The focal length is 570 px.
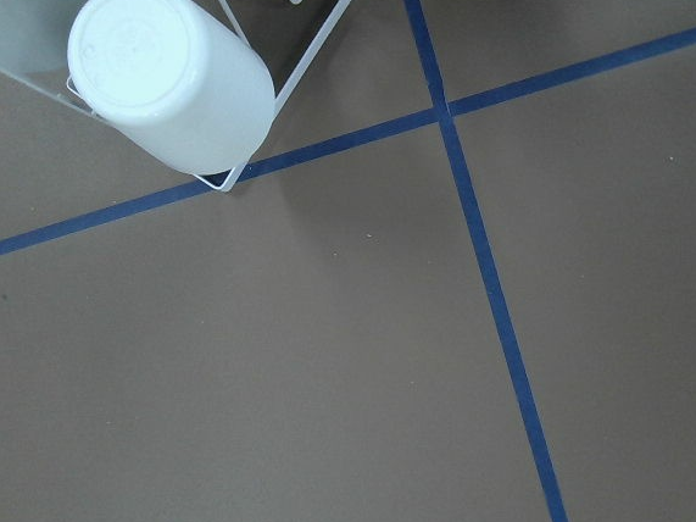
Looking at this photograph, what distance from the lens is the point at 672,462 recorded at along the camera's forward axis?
13.83 inches

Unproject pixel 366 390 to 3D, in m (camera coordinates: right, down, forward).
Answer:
(0.012, 0.086, 0.373)

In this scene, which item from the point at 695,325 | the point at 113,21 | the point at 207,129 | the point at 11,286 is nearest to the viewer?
the point at 113,21

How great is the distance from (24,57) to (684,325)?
0.396 meters

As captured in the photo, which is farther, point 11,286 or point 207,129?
point 11,286

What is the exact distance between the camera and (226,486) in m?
0.383

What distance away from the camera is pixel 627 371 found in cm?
35.5

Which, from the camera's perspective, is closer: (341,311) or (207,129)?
(207,129)

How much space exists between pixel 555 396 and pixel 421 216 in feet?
0.471

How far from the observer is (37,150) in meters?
0.401

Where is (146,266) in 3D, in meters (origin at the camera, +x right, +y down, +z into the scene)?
(-0.138, 0.004, 0.391)

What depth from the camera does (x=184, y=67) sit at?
220 mm

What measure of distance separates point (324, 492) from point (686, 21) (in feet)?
1.243

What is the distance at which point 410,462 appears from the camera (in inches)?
14.55

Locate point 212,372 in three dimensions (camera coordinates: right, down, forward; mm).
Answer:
(-92, 76, 385)

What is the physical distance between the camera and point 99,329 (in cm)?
39.4

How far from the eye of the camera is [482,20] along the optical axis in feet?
1.202

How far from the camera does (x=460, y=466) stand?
36.6 cm

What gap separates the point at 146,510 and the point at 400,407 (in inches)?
7.48

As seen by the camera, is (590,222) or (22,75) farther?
(590,222)

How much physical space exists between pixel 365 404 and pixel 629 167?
0.741ft

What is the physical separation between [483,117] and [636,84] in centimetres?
9.6

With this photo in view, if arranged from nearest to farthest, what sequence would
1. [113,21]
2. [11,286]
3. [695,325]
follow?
[113,21], [695,325], [11,286]
